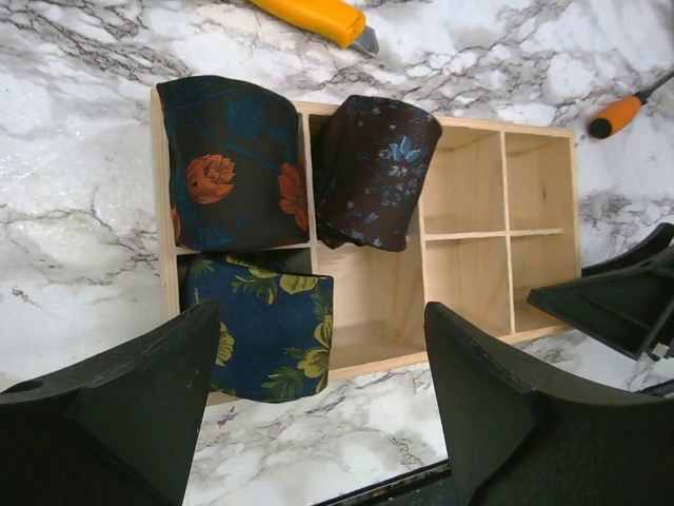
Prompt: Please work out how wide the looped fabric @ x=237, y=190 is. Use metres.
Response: That'd be about 0.058 metres.

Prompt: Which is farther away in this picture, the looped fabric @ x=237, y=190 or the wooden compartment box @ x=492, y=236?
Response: The wooden compartment box is the more distant one.

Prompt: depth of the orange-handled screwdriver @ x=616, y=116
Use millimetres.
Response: The orange-handled screwdriver @ x=616, y=116 sits about 399 millimetres away.

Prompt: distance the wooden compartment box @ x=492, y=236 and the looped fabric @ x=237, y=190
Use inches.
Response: Around 7.9 inches.

